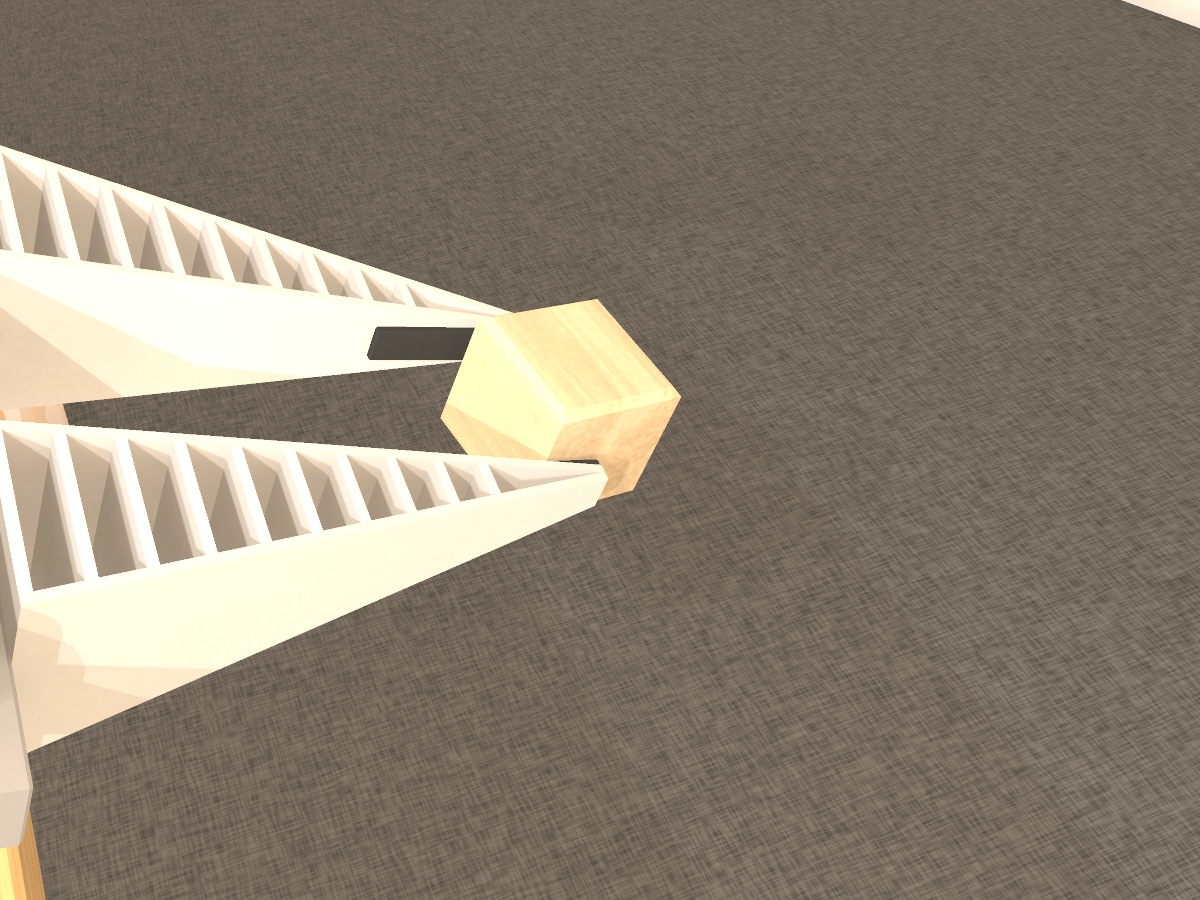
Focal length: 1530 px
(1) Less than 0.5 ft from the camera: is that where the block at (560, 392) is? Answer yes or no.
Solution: no
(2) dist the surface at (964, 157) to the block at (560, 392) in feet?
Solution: 5.2 ft
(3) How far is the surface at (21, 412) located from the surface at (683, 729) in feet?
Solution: 2.2 ft
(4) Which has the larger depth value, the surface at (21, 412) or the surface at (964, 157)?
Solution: the surface at (964, 157)
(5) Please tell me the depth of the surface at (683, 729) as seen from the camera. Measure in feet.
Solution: 3.7 ft
